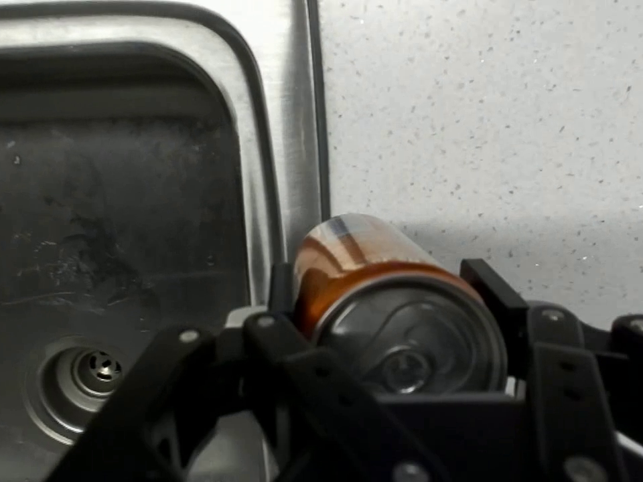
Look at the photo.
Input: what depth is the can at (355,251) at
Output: 157 millimetres.
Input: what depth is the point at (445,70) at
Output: 271 millimetres.
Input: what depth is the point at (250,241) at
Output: 289 millimetres.
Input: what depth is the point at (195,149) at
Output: 375 millimetres.
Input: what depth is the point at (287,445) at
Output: 105 millimetres.
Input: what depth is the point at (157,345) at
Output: 111 millimetres.
